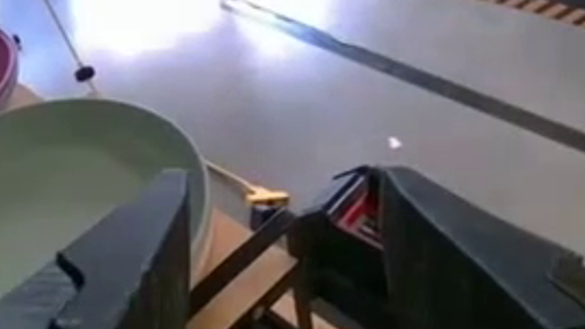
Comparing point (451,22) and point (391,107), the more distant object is point (451,22).
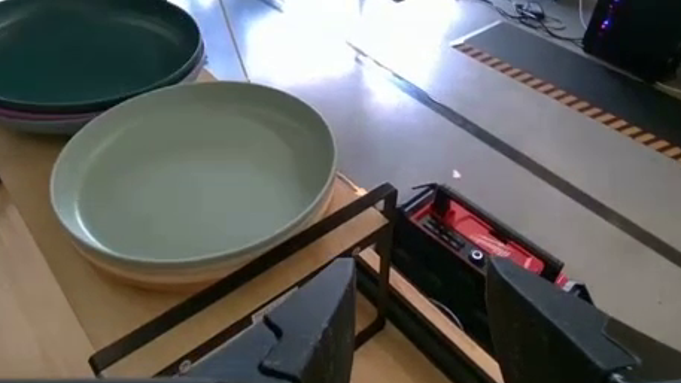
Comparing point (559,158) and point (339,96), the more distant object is point (339,96).
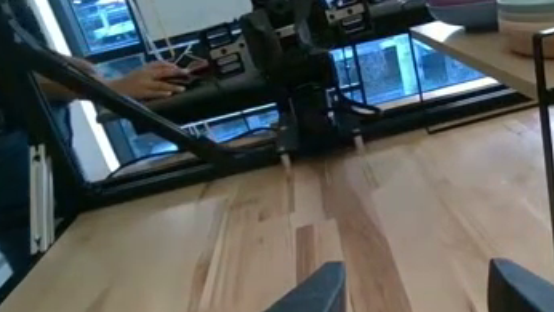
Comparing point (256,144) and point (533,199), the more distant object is point (256,144).
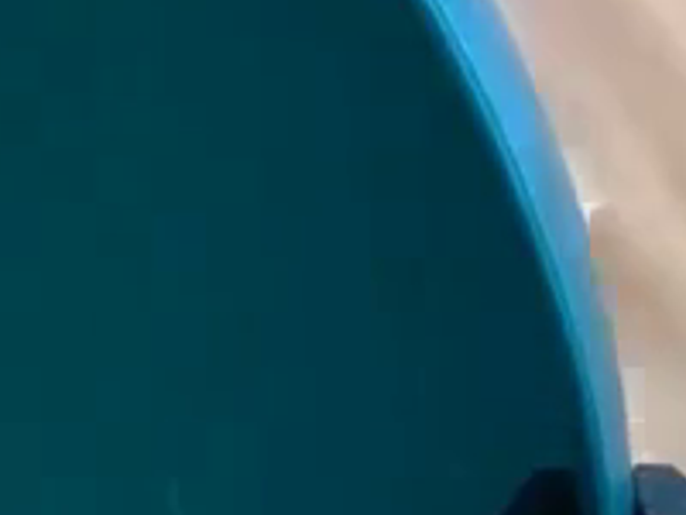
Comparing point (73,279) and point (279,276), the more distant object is point (73,279).
